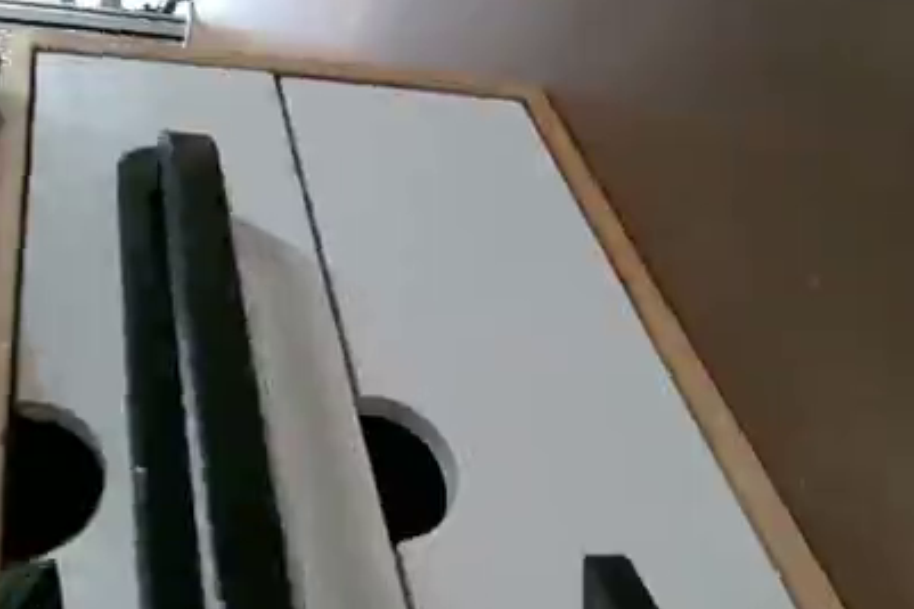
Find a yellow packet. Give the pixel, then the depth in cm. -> I can't find the yellow packet in this picture.
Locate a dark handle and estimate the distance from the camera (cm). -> (201, 455), 16.4 cm
